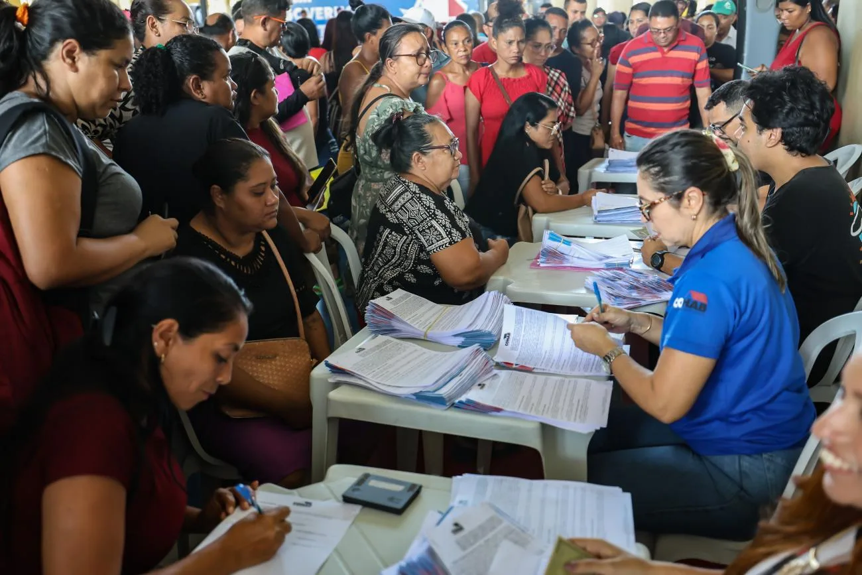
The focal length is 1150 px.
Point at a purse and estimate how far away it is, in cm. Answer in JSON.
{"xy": [278, 359], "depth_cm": 306.9}
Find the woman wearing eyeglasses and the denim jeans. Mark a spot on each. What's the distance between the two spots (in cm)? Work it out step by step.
Woman wearing eyeglasses: pixel (704, 358), depth ~ 256.6 cm
Denim jeans: pixel (685, 477), depth ~ 269.5 cm
Offset in the image plane ~ 29.0 cm
Depth offset = 269.5 - 256.6 = 12.9 cm
Total distance = sqrt(offset in the image plane**2 + depth offset**2) = sqrt(29.0**2 + 12.9**2) = 31.7 cm
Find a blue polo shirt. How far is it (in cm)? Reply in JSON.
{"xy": [738, 348], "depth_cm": 263.0}
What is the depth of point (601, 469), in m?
2.78
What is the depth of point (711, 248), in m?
2.67
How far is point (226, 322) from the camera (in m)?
2.31
